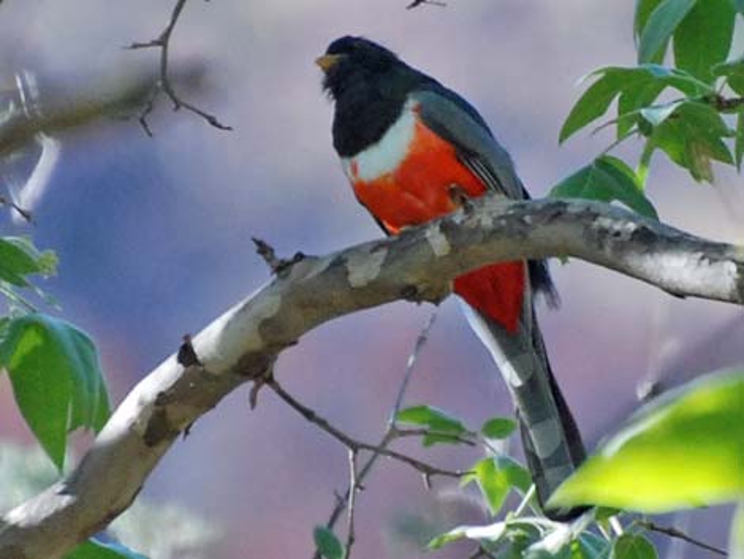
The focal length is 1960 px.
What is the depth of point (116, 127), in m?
1.413
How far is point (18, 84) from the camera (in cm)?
139.4
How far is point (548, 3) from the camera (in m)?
1.373
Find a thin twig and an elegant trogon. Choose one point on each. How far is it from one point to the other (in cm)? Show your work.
Thin twig: pixel (390, 423), depth ≈ 102.2 cm
Elegant trogon: pixel (426, 184), depth ≈ 113.5 cm
Difference across the image ≈ 13.2 cm
Depth difference = 113.5 - 102.2 = 11.3 cm
Straight-line distance = √(difference across the image² + depth difference²) = √(13.2² + 11.3²) = 17.4 cm
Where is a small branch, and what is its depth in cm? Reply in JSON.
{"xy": [360, 444], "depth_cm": 93.6}
